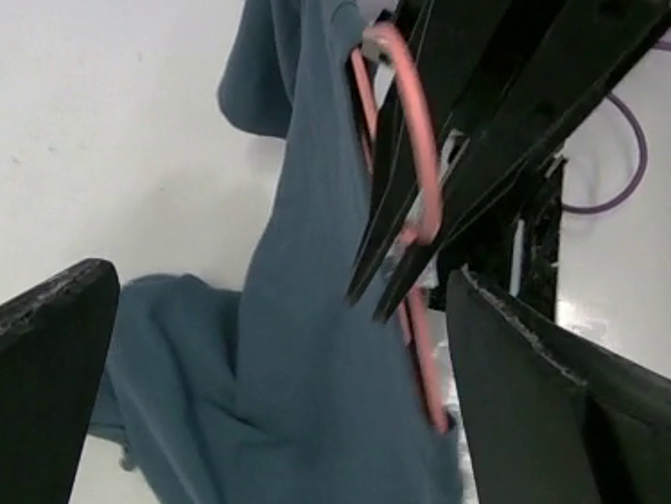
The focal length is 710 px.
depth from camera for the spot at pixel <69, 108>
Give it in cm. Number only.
71.6
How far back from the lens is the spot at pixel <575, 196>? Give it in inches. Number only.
28.3
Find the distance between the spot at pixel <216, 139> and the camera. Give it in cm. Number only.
71.5
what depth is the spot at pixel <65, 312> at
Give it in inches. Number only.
4.8
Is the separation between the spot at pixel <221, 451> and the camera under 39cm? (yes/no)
No
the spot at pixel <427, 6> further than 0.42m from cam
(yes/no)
No
